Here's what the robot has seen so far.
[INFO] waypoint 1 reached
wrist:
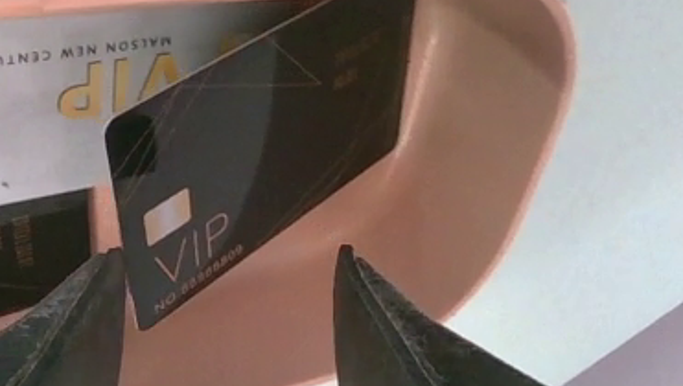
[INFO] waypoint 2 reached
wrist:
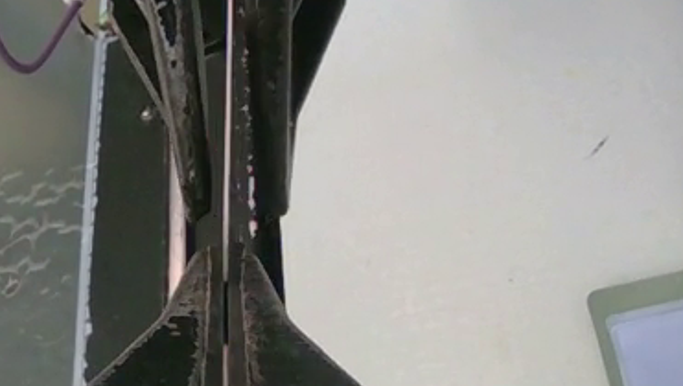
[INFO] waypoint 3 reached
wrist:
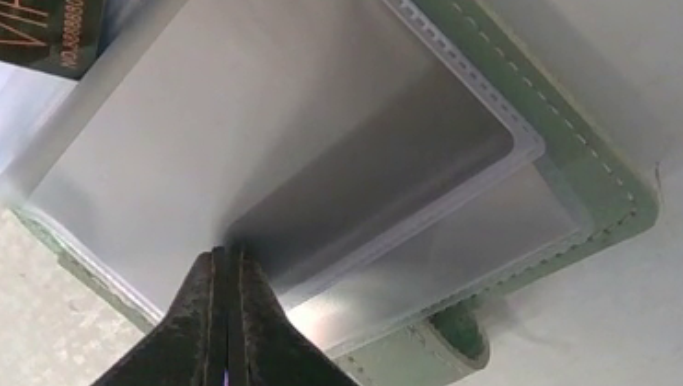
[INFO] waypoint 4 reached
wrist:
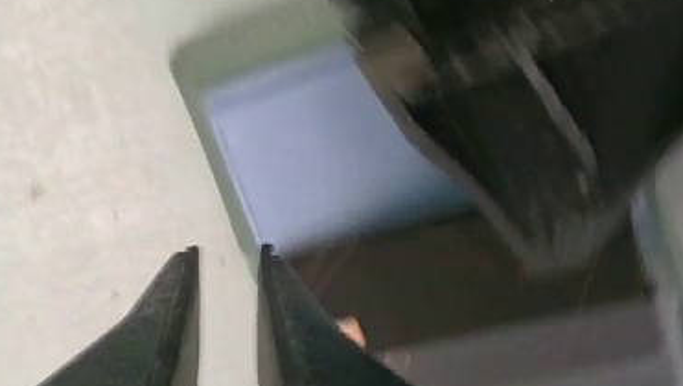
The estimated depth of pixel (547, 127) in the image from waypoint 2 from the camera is 40.0 centimetres.
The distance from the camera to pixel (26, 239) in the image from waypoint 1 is 16.1 centimetres.
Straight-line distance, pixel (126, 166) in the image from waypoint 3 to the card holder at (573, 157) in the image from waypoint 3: 7.5 centimetres.
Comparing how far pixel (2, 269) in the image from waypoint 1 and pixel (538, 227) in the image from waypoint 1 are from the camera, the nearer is pixel (2, 269) in the image from waypoint 1.
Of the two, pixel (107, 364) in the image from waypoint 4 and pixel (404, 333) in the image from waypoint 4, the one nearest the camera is pixel (107, 364) in the image from waypoint 4.
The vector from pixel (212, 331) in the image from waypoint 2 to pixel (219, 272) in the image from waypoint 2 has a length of 2.7 centimetres.
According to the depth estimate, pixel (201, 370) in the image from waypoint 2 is 8.9 centimetres from the camera.
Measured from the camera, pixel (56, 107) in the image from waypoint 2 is 56.8 centimetres away.
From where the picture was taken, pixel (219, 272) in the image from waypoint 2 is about 12.8 centimetres away.
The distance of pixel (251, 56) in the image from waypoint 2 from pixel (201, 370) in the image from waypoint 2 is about 7.7 centimetres.
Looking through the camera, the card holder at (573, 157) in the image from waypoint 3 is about 12.6 centimetres away.
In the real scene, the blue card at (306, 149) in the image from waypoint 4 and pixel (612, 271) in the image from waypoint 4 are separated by 7.9 centimetres, point to point.
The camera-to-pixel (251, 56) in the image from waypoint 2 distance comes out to 15.1 centimetres.
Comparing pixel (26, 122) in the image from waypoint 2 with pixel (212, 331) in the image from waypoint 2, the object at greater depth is pixel (26, 122) in the image from waypoint 2.
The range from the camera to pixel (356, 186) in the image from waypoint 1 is 19.9 centimetres.
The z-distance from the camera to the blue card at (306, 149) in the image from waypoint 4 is 19.9 centimetres.
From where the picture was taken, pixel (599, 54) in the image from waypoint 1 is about 23.9 centimetres away.
